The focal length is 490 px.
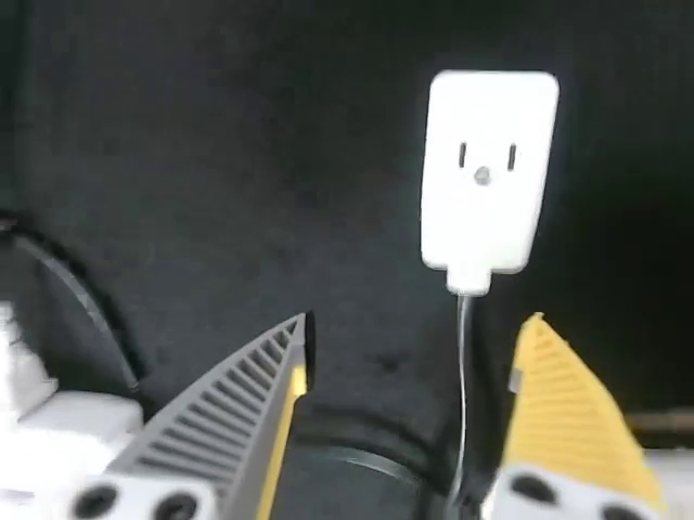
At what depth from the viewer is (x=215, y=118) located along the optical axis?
0.506ft

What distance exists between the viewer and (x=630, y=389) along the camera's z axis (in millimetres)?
150

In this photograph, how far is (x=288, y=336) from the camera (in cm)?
11.5

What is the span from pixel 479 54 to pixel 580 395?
92 millimetres

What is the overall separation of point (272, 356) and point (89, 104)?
109 mm

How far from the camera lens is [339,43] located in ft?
0.47

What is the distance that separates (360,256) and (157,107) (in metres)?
0.08

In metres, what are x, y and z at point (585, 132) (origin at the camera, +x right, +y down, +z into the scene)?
(0.068, -0.033, 0.136)

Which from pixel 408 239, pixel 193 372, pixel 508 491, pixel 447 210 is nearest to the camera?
pixel 508 491

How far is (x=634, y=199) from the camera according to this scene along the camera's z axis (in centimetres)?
13.7

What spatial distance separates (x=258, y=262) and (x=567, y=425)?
104 mm

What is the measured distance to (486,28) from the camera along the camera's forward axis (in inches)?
5.28

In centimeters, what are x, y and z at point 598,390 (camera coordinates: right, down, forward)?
(5.2, 2.7, 9.9)

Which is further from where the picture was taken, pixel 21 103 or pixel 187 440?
pixel 21 103

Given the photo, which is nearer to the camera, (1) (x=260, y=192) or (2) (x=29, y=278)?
(1) (x=260, y=192)

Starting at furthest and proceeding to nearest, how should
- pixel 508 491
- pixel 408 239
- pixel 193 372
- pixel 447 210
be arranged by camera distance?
pixel 193 372
pixel 408 239
pixel 447 210
pixel 508 491

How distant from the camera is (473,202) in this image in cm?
12.3

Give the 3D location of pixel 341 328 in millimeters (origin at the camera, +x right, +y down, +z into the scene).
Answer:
(2, 25, 163)

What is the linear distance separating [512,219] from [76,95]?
0.14m

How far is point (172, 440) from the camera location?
0.09 meters

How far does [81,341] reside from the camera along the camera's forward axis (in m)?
0.18

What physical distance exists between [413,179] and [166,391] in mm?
118

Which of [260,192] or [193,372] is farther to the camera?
[193,372]
